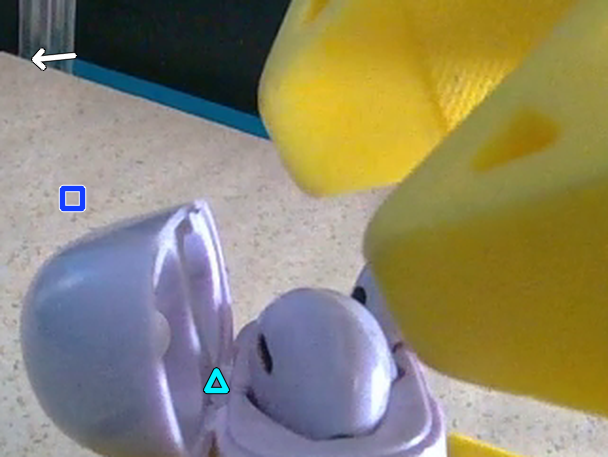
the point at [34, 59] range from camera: 0.72 m
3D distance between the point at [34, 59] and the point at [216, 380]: 0.72 m
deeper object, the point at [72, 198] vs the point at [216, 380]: the point at [72, 198]
